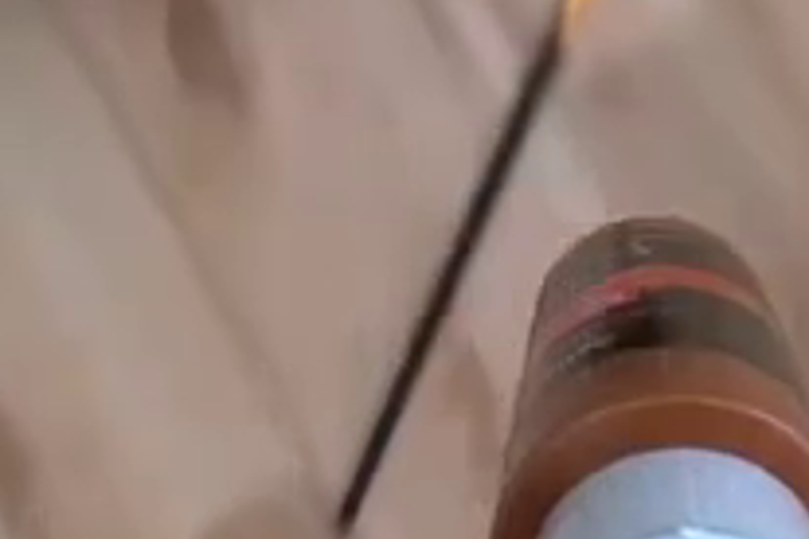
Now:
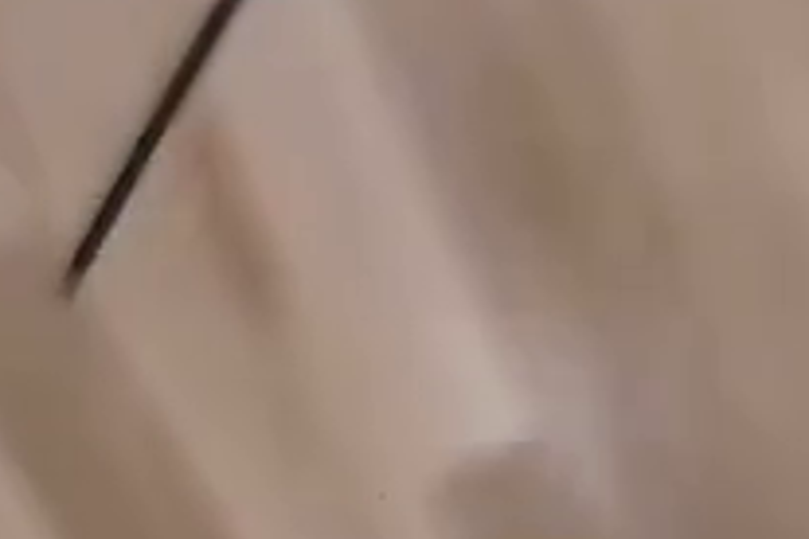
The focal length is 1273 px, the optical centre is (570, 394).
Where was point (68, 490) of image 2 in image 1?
out of view
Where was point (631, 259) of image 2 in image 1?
out of view
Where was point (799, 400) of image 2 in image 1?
out of view
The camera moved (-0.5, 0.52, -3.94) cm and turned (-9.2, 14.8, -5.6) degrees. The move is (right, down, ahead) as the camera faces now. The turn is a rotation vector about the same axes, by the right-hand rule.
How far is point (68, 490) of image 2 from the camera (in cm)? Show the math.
Same point in image 1: out of view, so can't triangulate
Depth ≈ 33.6 cm
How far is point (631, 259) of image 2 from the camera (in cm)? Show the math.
Same point in image 1: out of view, so can't triangulate
Depth ≈ 32.4 cm
